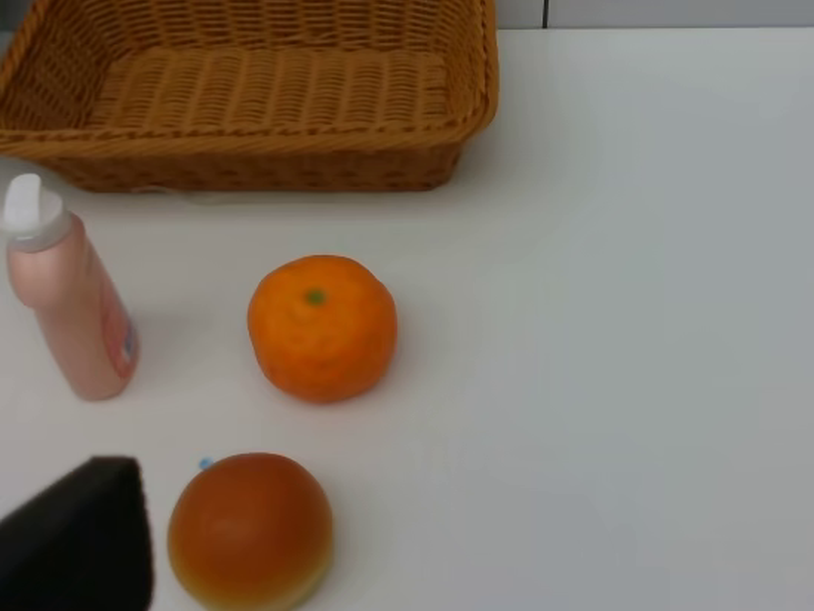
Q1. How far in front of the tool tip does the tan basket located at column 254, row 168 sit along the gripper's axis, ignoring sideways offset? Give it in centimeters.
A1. roughly 39.4 cm

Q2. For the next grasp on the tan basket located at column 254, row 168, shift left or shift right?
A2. left

